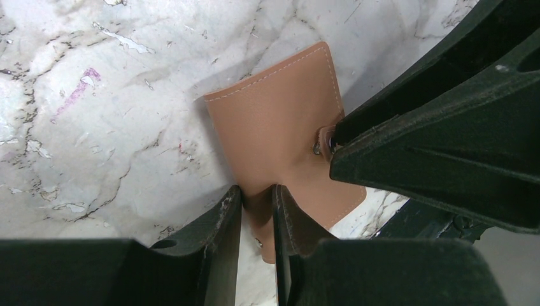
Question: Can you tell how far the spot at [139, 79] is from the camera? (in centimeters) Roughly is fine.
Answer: 12 centimeters, roughly.

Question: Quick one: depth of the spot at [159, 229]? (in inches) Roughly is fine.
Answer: The camera is 5 inches from the spot at [159, 229].

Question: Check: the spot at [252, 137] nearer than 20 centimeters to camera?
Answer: Yes.

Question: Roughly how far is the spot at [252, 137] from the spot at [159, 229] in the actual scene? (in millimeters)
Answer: I'd say 66 millimeters.

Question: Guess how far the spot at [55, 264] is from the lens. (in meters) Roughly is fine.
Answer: 0.03 meters, roughly.

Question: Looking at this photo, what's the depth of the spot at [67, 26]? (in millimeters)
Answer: The depth is 104 millimeters.

